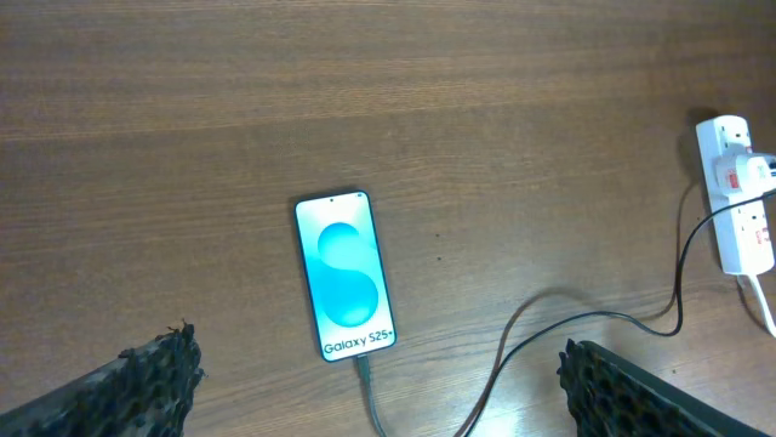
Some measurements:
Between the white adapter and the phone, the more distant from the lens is the white adapter.
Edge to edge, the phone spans 7.3 centimeters.
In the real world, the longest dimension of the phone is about 15.6 centimeters.
